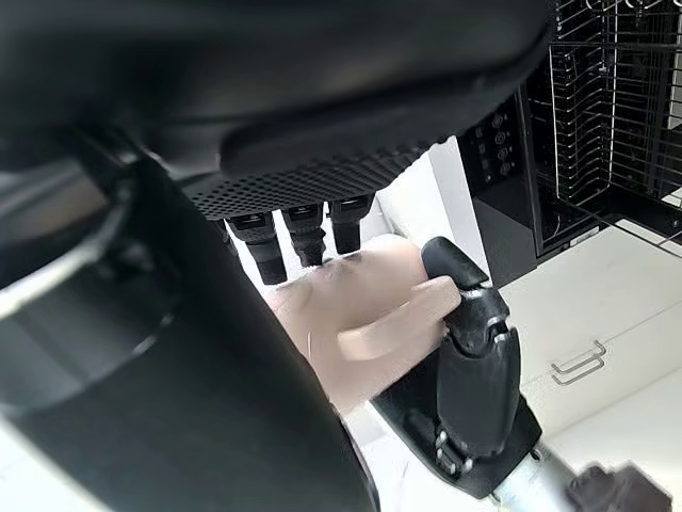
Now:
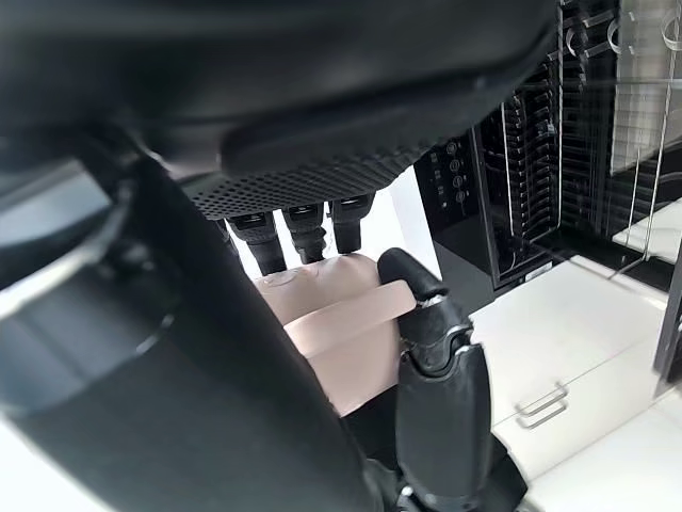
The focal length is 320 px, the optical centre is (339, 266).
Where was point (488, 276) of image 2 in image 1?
[531, 241]
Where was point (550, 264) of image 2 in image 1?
[596, 228]
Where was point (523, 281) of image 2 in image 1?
[568, 246]
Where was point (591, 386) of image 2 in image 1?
[632, 343]
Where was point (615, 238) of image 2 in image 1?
[666, 201]
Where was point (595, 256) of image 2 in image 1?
[643, 221]
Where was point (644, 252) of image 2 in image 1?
out of view
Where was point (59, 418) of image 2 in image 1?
on the gripper
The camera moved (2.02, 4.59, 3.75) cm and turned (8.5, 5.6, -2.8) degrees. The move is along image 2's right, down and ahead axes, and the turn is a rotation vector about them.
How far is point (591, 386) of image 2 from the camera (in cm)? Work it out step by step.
Match in image 1: (632, 343)
Lens distortion: small
Without the rotation = (632, 343) rotated by (-8.5, -5.6, 2.8) degrees = (586, 400)
Parallax in y = 400 - 386 = 14 px
Pixels from centre = 400 - 266 = 134 px
Depth = (focal length * move down - pixels from centre * move ahead) / parallax = (320 * 4.59 - 134 * 3.75) / 14 = (1468.8 - 502.5) / 14 = 966.3 / 14 = 69.0 cm
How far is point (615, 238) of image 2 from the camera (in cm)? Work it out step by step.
Match in image 1: (666, 201)
Lens distortion: small
Without the rotation = (666, 201) rotated by (-8.5, -5.6, 2.8) degrees = (605, 266)
Parallax in y = 266 - 238 = 28 px
Pixels from centre = 266 - 266 = 0 px
Depth = (focal length * move down - pixels from centre * move ahead) / parallax = (320 * 4.59 - 0 * 3.75) / 28 = (1468.8 - 0) / 28 = 1468.8 / 28 = 52.5 cm
